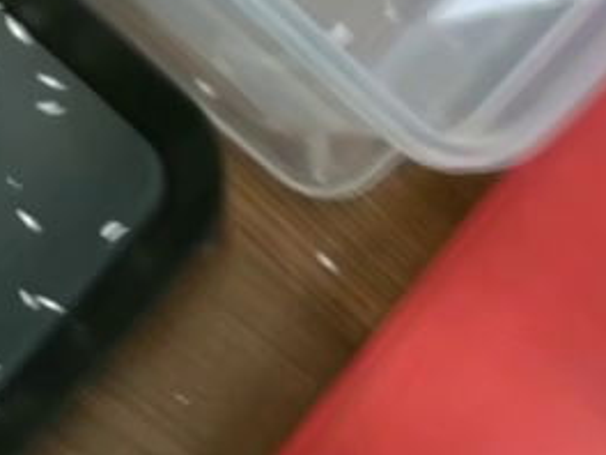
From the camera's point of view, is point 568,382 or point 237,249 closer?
point 237,249

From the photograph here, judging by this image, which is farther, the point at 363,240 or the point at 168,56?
the point at 363,240

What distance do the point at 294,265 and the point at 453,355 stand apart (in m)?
0.063

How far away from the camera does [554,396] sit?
277 mm

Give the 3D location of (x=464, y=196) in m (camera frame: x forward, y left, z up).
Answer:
(0.263, -0.051, 0.009)

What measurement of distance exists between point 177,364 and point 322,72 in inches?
5.14

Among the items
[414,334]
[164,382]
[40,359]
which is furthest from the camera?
[414,334]

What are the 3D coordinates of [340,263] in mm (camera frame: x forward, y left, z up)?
(252, -11, -12)

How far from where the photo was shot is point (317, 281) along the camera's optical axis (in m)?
0.249

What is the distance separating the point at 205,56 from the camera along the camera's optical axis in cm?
22.7

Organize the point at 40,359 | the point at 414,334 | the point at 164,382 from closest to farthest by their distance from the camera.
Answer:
1. the point at 40,359
2. the point at 164,382
3. the point at 414,334

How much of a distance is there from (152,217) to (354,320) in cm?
7.7

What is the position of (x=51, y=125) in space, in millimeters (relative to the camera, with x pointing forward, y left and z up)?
(215, 75, 31)

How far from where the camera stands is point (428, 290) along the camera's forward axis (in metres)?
0.259

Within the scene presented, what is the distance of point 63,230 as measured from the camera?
218 mm

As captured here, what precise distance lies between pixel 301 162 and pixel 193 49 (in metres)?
0.047

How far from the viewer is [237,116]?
9.09 inches

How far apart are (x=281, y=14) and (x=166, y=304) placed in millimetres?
125

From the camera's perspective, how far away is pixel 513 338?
0.270 metres

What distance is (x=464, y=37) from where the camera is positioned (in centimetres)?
19.3

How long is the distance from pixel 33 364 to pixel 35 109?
7.7 cm

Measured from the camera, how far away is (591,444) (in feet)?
0.929
